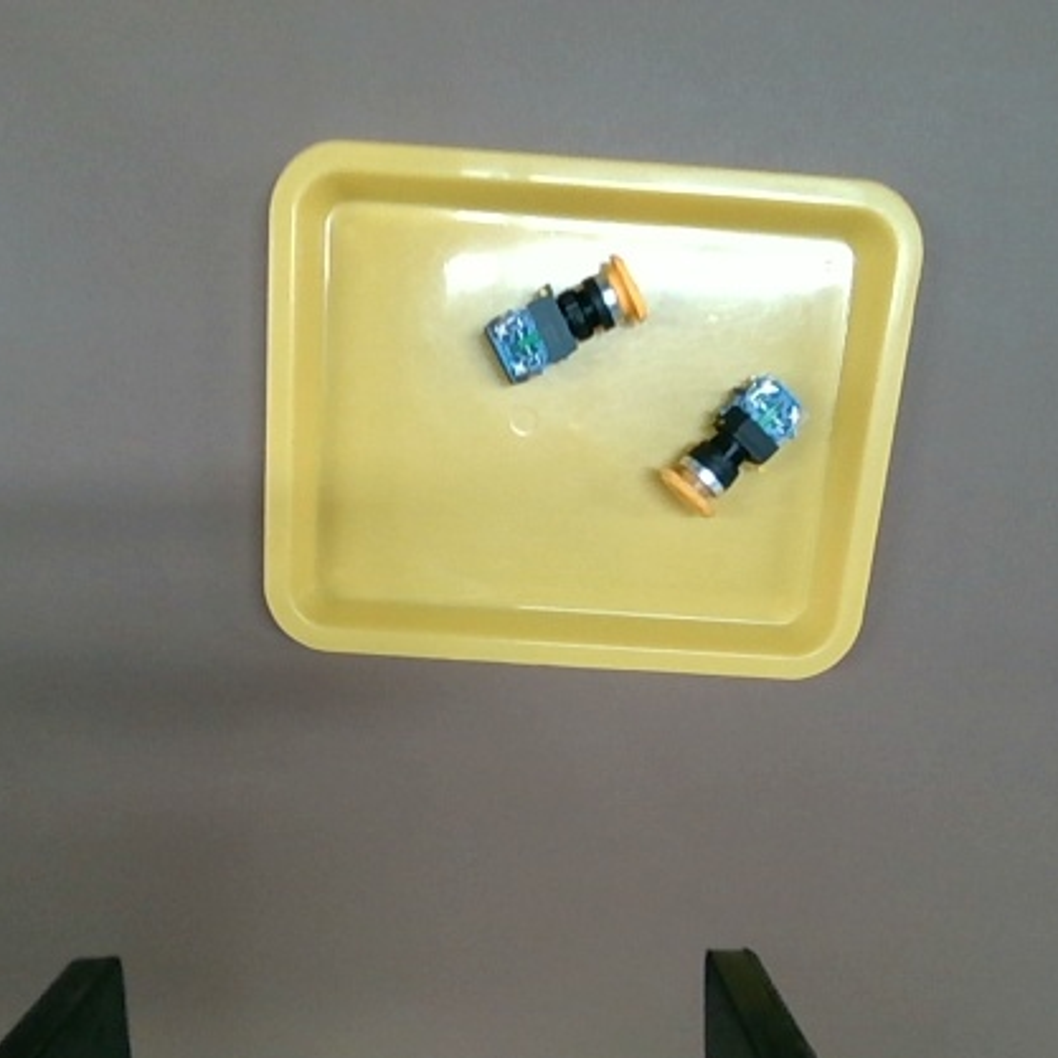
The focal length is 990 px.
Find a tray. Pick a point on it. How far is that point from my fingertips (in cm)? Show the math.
Where the fingertips would meet: at (418, 970), depth: about 16.4 cm
Tray: at (404, 483), depth: about 55.4 cm
Ahead = object depth - fingertip depth = 55.4 - 16.4 = 39.0 cm
Right of the fingertips: about -3.3 cm
Down from the fingertips: about -13.3 cm
Straight-line distance = sqrt(ahead^2 + right^2 + down^2) = sqrt(39.0^2 + (-3.3)^2 + (-13.3)^2) = 41.3 cm
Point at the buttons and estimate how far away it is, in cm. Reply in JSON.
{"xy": [559, 315], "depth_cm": 50.6}
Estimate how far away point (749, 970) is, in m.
0.14
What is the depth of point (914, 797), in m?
0.60
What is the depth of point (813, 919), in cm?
62.0
